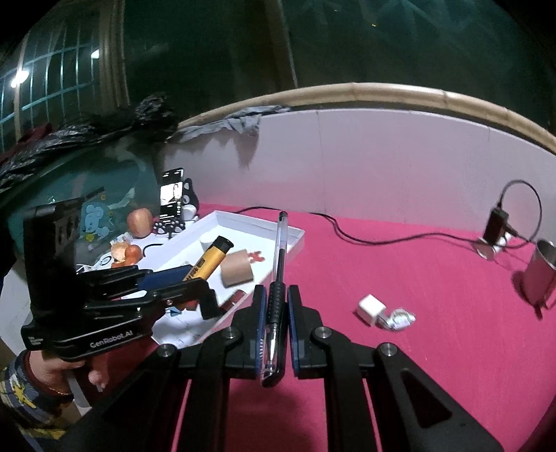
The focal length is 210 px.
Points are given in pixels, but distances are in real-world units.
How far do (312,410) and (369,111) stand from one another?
48.4 cm

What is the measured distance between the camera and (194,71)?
58.5cm

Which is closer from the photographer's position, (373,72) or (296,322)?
(296,322)

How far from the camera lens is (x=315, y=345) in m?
0.075

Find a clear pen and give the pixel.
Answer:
(278, 264)

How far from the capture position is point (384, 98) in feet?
1.107

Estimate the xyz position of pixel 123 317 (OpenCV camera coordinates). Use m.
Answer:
(-0.101, 0.055, 0.108)

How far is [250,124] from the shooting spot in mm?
441

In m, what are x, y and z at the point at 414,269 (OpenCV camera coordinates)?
(0.234, 0.058, 0.304)

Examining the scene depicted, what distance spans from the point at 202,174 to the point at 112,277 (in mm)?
507

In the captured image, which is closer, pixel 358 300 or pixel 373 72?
pixel 358 300

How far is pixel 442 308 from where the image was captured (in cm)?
22.4

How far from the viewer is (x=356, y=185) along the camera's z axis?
0.436m

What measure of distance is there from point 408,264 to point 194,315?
36.4 centimetres

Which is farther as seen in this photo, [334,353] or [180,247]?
[180,247]

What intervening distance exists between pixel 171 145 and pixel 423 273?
0.755 m

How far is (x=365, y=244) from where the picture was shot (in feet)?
1.268

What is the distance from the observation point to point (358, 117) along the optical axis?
358 mm
